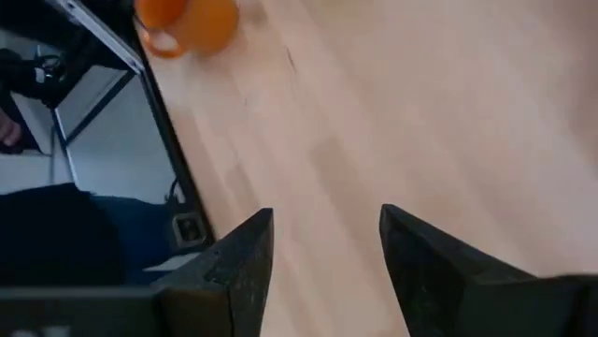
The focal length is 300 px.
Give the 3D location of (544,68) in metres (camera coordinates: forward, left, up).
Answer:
(0.282, -0.232, 0.094)

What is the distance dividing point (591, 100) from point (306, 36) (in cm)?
30.2

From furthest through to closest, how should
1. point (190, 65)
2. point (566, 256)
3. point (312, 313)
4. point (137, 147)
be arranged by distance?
point (137, 147)
point (190, 65)
point (312, 313)
point (566, 256)

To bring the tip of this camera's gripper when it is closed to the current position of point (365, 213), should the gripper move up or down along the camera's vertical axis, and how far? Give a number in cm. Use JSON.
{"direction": "down", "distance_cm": 3.4}

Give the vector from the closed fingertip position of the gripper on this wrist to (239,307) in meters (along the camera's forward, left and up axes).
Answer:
(-0.047, 0.022, -0.010)

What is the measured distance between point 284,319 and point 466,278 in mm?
397

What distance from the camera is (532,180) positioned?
0.285 meters

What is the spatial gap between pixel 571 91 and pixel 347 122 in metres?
0.213

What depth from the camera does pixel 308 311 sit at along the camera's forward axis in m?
0.393

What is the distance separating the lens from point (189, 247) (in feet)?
1.514

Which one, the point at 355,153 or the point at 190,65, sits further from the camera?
the point at 190,65

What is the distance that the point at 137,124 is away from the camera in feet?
1.782

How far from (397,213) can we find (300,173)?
0.996ft

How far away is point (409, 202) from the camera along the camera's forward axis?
1.104 ft

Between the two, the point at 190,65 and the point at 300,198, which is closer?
the point at 300,198

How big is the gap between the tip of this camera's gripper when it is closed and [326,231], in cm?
28.1

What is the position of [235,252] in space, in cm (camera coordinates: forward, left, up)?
(7.0, 1.4, -1.9)

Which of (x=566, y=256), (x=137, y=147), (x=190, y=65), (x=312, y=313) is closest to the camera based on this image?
(x=566, y=256)

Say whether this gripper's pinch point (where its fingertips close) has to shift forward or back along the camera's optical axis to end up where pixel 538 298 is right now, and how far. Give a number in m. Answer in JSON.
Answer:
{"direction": "back", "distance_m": 0.063}

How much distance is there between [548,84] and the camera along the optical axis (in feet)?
0.919

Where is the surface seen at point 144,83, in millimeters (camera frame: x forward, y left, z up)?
(534, 271, 151)

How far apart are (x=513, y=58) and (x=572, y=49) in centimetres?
4.3

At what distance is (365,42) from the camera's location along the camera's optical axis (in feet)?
1.182

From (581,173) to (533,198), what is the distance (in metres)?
0.042

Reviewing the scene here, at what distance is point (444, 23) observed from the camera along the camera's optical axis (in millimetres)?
322

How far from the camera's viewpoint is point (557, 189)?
27.7cm

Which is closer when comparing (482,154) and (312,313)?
(482,154)
